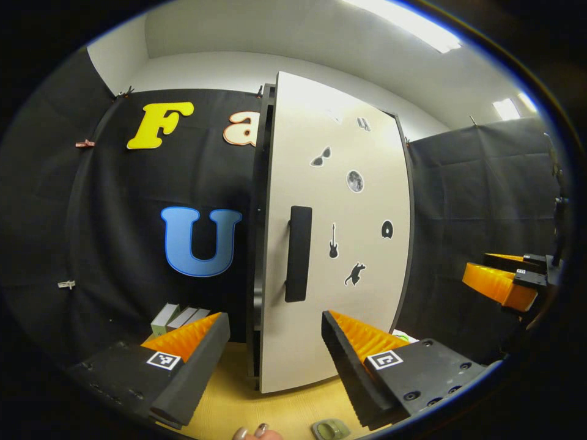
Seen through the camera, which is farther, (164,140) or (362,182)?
(164,140)

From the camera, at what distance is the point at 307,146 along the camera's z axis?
316 mm

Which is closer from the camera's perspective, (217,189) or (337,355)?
(337,355)

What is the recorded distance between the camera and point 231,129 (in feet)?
2.581

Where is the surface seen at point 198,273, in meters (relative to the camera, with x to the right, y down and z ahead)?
(-0.381, 0.248, 0.698)

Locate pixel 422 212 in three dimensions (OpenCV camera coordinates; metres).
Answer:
(0.856, -0.055, 1.094)

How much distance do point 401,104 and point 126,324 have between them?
2.344m

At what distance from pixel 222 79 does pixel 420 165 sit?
1.395 metres

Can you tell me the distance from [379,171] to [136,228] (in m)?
0.854

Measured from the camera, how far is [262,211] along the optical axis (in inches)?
13.94

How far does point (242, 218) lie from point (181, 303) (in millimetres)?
499

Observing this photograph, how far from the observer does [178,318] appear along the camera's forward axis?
413 millimetres

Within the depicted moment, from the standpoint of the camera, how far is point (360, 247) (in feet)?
1.164

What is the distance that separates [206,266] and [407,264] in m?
0.707

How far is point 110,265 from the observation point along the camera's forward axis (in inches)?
20.53

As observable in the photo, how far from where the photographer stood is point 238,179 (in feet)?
2.595

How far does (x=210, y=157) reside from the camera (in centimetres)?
74.3

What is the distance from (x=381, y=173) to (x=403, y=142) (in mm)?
184

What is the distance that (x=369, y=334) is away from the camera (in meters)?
0.099

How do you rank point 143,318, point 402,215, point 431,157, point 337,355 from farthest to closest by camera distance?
point 431,157 > point 143,318 > point 402,215 > point 337,355

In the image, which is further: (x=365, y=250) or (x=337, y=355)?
(x=365, y=250)

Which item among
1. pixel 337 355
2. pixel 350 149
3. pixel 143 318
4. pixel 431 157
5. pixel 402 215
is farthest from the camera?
pixel 431 157

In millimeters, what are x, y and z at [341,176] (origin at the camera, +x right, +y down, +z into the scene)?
(89, -89, 343)
